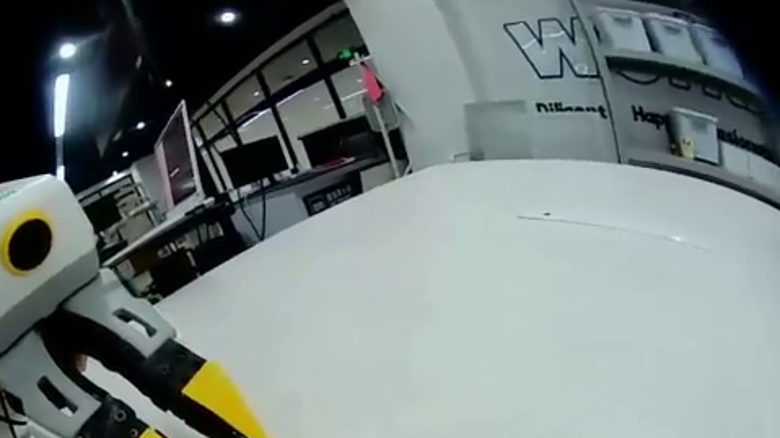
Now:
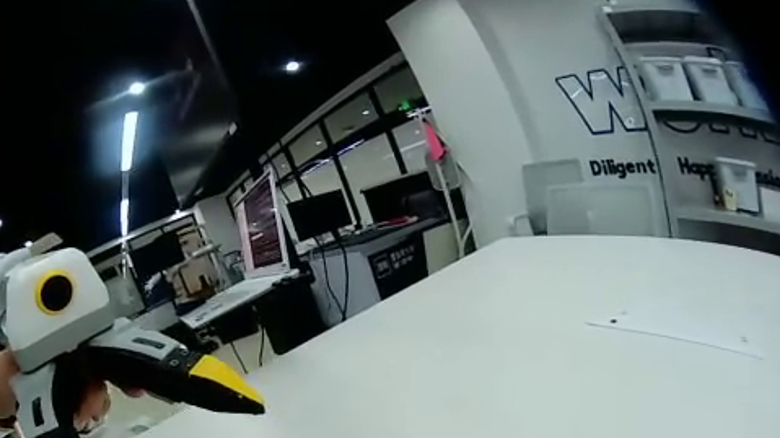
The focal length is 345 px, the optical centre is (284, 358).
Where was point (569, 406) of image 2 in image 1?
[497, 283]
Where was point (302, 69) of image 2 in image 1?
[238, 20]
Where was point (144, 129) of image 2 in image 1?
[77, 91]
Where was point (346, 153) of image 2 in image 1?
[284, 104]
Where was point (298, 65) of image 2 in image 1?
[234, 16]
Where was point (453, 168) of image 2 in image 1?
[392, 109]
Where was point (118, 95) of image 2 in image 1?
[49, 58]
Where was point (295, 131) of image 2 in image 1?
[232, 82]
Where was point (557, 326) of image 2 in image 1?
[485, 221]
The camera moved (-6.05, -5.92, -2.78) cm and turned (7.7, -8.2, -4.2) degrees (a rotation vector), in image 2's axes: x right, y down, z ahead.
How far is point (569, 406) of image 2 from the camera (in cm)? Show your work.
Match in image 1: (497, 283)
Lens distortion: too large to triangulate
Depth: about 23.2 cm
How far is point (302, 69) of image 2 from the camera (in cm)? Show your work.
Match in image 1: (238, 20)
Lens distortion: too large to triangulate
Depth: about 260.4 cm
